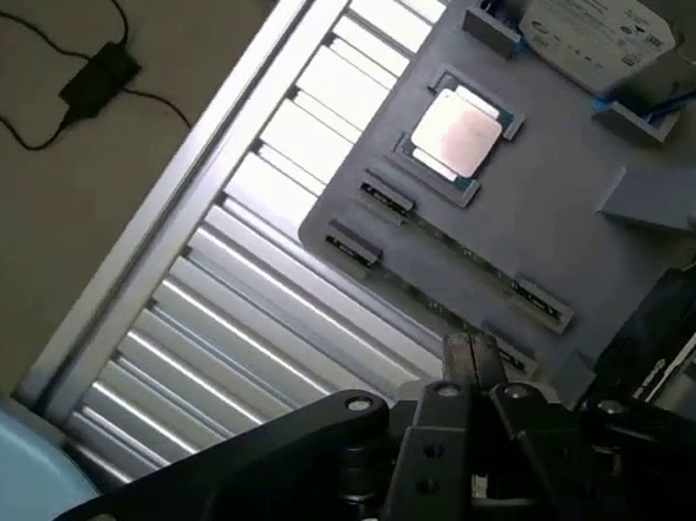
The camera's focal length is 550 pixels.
Query: Judging by the image, how wide do you think the square processor is?
Result: 41 mm.
Query: Let me know the depth of the square processor.
Result: 311 mm.
